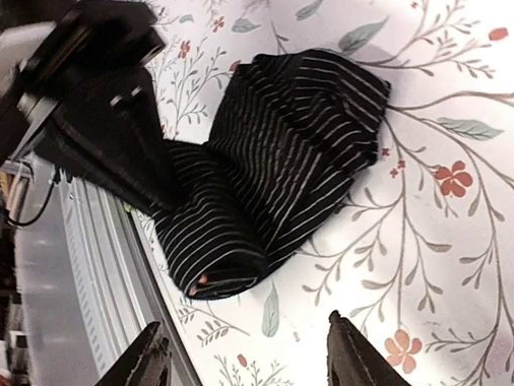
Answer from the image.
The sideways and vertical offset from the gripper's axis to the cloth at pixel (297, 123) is 0.024 meters to the right and 0.034 meters up.
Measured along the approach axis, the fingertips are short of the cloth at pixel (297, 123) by 0.091 meters.
